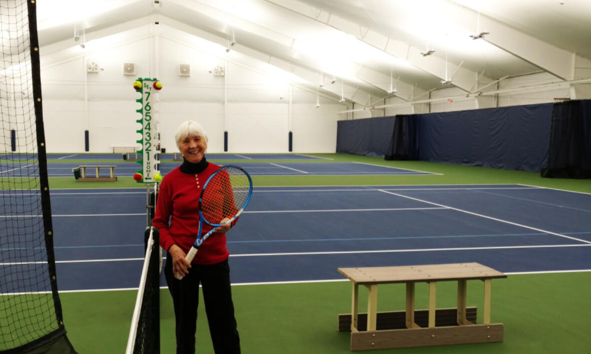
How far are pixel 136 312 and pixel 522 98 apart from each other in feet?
79.1

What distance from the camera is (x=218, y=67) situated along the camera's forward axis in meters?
37.3

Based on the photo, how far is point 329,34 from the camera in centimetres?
2427

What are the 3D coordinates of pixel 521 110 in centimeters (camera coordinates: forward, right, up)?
(2172, 917, 269)

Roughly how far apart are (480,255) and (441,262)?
74 centimetres

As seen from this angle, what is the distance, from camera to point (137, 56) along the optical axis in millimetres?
35458

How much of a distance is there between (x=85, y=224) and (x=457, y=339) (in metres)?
6.89

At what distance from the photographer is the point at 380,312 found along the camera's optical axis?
409cm

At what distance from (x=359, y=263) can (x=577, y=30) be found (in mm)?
14188

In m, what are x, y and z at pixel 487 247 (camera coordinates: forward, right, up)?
(7.33, 2.64, -0.96)

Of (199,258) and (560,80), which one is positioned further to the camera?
(560,80)

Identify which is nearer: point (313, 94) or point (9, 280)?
point (9, 280)

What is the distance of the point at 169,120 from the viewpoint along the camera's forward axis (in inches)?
1446

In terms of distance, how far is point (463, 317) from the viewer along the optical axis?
13.7 feet

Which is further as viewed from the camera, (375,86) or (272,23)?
(375,86)

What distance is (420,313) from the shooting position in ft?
13.9

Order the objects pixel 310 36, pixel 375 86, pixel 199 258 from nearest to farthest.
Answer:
pixel 199 258
pixel 310 36
pixel 375 86

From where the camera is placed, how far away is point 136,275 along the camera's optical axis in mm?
5844

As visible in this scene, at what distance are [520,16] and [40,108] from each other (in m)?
16.5

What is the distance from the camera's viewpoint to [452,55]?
23000mm

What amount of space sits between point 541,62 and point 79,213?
1614cm

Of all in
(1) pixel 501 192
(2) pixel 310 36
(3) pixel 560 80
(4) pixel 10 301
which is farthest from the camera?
(2) pixel 310 36

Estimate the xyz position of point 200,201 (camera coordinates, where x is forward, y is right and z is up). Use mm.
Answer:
(2885, -515, -135)
